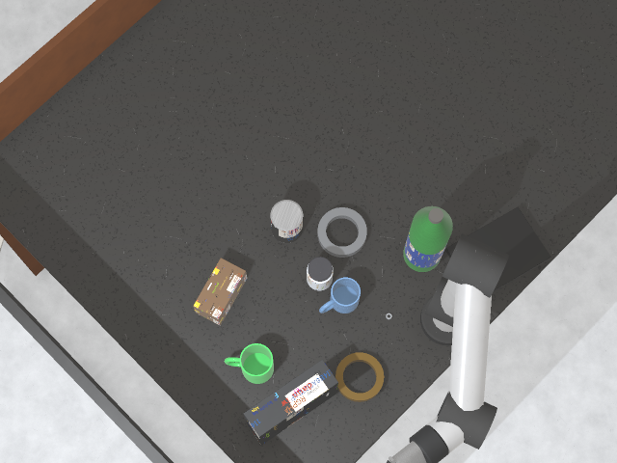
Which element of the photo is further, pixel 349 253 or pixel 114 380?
pixel 114 380

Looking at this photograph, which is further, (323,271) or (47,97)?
(47,97)

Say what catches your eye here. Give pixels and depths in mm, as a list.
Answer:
- mug (254, 363): 2773 mm
- box (220, 291): 2748 mm

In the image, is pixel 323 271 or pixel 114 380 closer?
pixel 323 271

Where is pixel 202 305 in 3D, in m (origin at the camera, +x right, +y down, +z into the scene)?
(-0.237, 0.165, 2.740)

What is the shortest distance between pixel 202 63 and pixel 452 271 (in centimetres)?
97.8

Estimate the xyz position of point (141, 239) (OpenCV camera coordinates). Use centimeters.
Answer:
(-39.1, 1.9, 285.7)

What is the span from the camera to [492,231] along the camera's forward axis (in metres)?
2.841

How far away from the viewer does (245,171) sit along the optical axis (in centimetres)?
290.5

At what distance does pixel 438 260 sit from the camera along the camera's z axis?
9.148 ft

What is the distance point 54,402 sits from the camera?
366.7cm

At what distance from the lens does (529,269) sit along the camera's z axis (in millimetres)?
2817

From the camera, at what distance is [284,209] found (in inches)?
108.82

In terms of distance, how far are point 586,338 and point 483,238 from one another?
3.432ft

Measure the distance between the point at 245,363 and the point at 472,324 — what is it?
637 mm

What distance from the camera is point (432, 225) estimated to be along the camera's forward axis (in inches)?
101.29

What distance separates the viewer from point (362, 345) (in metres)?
2.789

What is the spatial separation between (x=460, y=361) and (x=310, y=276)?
48.9 cm
